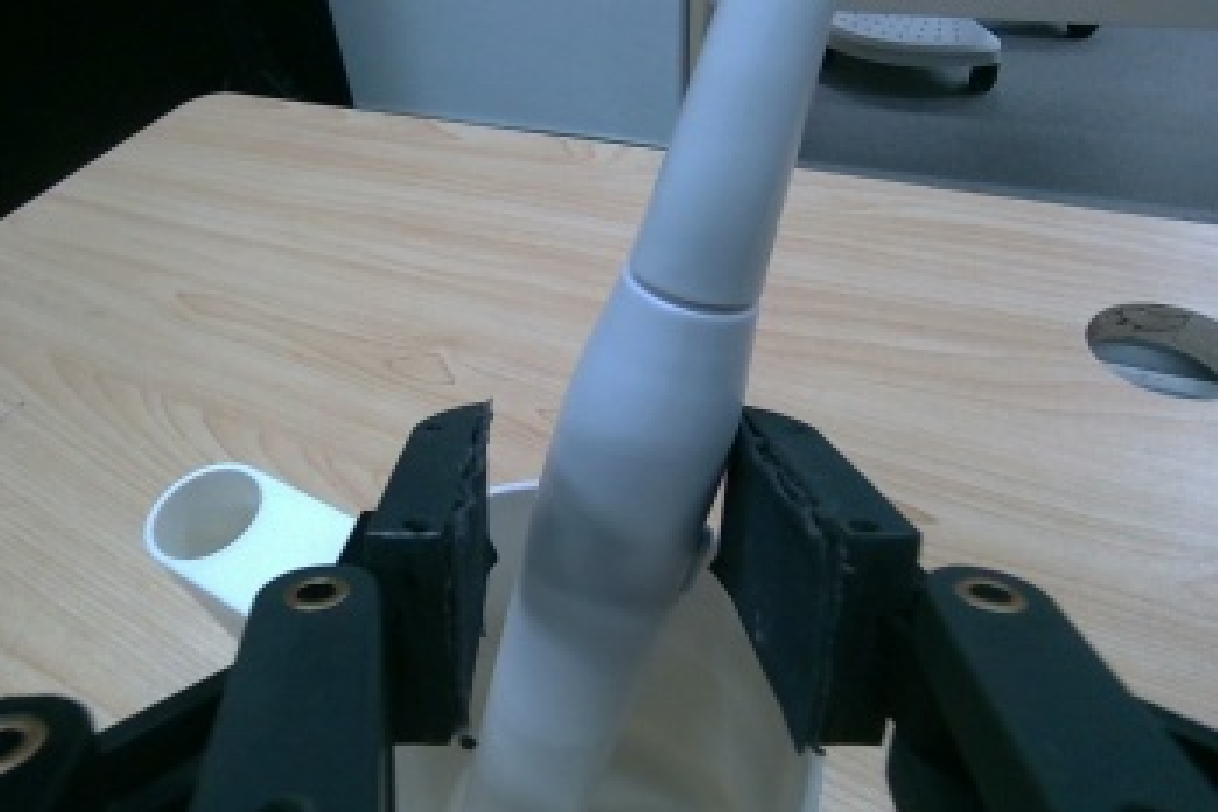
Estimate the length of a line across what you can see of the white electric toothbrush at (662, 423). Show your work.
Actual size ≈ 2.0 cm
Edge pixels: (567, 394), (728, 443)
Size in the image = √((728 − 567)² + (443 − 394)²) = 168 px
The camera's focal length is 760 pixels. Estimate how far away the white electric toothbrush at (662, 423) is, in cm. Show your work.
Distance = focal length × actual size ÷ size in the image = 760 × 2.0 ÷ 168 = 9.0 cm
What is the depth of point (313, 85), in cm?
137.4
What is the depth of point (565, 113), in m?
1.398
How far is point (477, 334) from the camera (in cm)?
30.8
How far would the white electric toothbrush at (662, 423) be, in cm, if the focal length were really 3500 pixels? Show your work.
Distance = focal length × actual size ÷ size in the image = 3500 × 2.0 ÷ 168 = 41.7 cm
